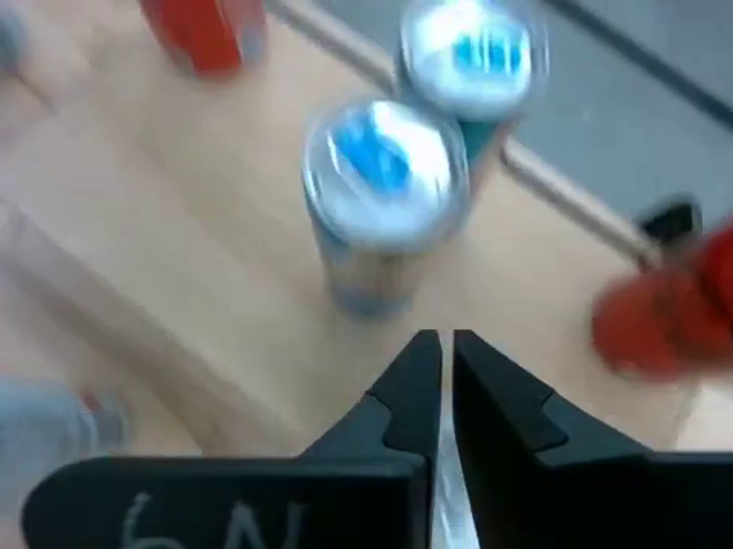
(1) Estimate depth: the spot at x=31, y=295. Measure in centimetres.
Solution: Around 32.2 cm.
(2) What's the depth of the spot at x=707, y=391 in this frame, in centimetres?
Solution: Around 31.1 cm.
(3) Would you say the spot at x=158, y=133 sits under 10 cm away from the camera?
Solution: No.
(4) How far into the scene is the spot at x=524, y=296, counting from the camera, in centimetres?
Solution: Around 28.1 cm.
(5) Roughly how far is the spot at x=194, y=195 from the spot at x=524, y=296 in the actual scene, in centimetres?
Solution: Around 19.8 cm.
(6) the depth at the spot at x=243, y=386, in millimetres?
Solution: Around 268 mm.
